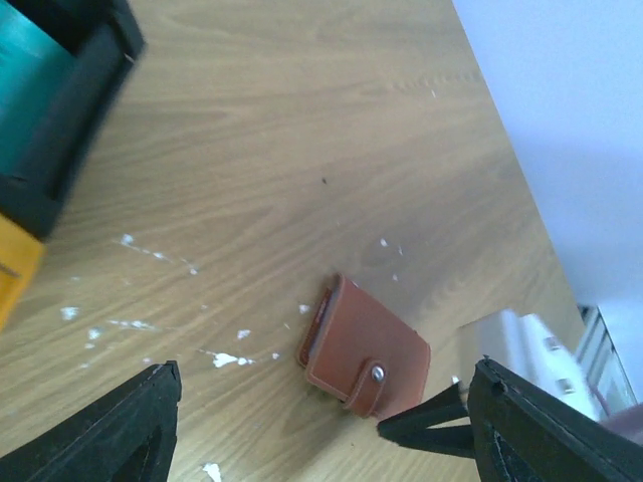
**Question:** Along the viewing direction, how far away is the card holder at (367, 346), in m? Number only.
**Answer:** 0.280

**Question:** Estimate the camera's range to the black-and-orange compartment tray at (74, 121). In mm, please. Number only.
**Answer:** 174

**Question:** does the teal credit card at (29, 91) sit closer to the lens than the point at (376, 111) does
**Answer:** yep

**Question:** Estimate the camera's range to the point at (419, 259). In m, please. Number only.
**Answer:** 0.368

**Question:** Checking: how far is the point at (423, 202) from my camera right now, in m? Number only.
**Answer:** 0.393

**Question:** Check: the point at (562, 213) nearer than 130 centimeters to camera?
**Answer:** yep

